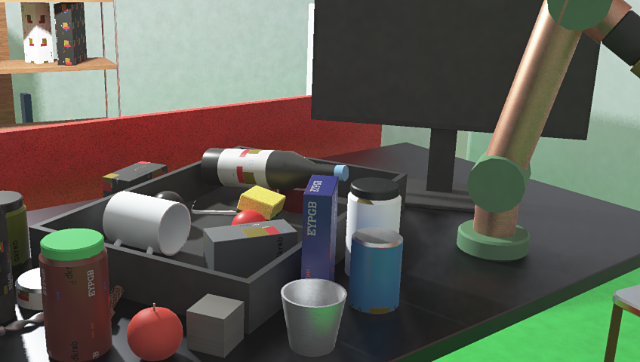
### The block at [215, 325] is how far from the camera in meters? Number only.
0.93

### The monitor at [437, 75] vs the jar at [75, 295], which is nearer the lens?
jar

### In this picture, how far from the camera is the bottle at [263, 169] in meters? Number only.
1.41

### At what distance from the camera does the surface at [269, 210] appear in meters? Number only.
1.30

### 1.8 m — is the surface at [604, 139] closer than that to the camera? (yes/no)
No

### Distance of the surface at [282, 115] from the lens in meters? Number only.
1.89

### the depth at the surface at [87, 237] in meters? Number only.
0.90

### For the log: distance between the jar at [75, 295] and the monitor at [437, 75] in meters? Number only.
0.90

